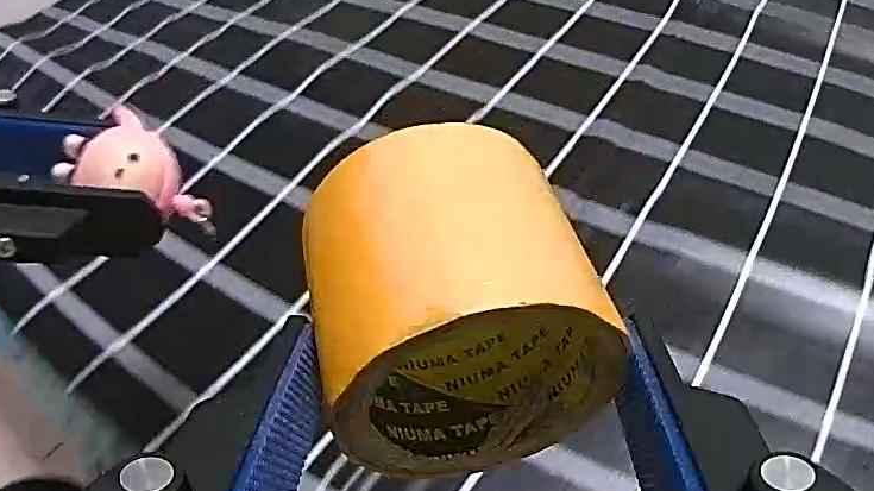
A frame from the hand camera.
Width across the yellow tube, please.
43 millimeters or so.

